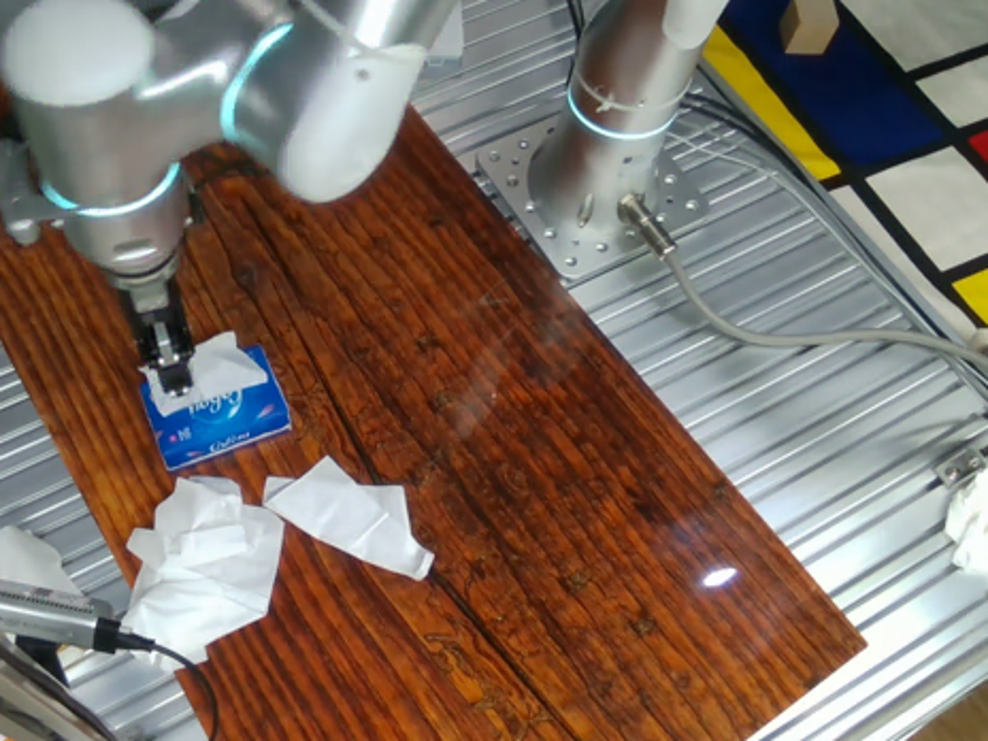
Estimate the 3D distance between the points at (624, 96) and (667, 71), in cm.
5.2
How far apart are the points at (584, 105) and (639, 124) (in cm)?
6.4
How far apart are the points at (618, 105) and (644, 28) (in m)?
0.102
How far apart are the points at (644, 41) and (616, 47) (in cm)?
3.3
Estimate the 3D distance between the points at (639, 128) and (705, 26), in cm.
13.7
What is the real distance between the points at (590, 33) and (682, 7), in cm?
13.7
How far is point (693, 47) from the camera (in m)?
0.977
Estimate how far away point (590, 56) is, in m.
1.029
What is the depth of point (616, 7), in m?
0.972
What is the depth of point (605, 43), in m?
1.000
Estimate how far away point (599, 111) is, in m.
1.063
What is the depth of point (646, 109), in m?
1.040
